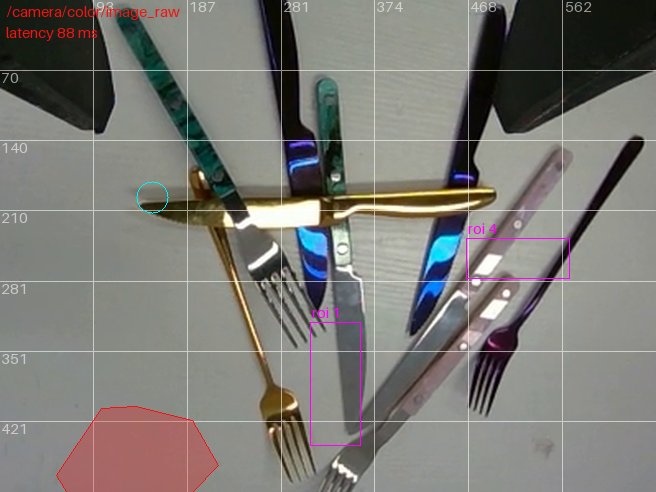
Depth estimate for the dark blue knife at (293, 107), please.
I'd say 37.3 cm.

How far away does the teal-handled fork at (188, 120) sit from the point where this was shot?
Maybe 35.6 cm.

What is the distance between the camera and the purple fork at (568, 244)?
The depth is 43.9 cm.

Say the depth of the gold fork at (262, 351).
Approximately 41.4 cm.

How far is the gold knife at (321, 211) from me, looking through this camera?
It's 39.0 cm away.

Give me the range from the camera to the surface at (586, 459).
Estimated at 49.4 cm.

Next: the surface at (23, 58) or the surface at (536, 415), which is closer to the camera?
That's the surface at (23, 58).

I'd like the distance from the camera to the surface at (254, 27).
About 35.8 cm.

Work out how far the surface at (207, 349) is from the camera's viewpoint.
The camera is 40.7 cm from the surface at (207, 349).

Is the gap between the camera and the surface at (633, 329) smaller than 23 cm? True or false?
false

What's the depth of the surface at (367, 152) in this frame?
Maybe 39.3 cm.

